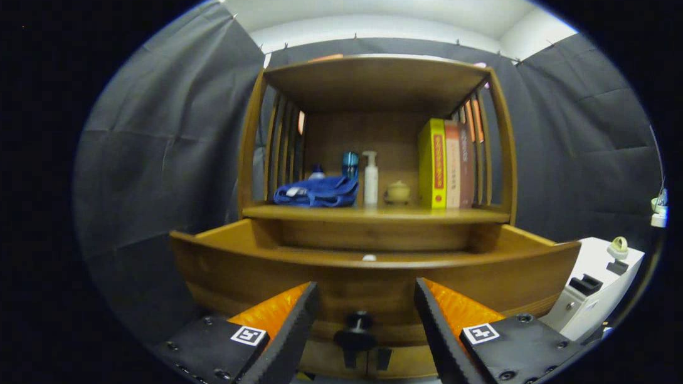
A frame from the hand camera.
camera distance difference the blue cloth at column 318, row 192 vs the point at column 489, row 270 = 361 mm
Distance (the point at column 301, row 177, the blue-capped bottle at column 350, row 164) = 189 mm
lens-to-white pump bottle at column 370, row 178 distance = 671 mm
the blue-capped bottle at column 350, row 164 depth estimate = 670 mm
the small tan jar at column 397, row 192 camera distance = 624 mm
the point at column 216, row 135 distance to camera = 870 mm
